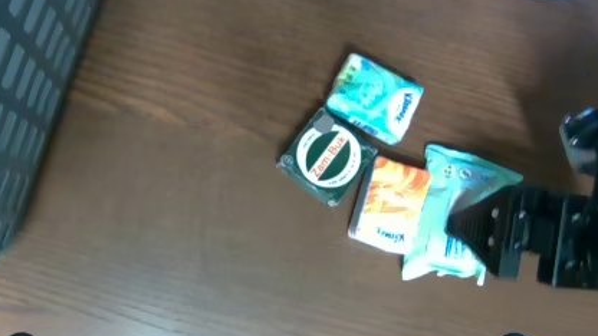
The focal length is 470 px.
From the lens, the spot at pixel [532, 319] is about 44.2cm away.
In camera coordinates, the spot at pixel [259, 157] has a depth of 42.3cm.
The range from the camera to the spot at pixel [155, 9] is 42.8cm.
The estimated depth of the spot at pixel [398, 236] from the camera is 40.3cm.
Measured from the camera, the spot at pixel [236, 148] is 42.0cm away.
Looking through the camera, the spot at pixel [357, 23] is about 45.7cm away.
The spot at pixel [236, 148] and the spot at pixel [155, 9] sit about 14.9cm from each other.
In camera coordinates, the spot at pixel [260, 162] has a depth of 42.2cm.
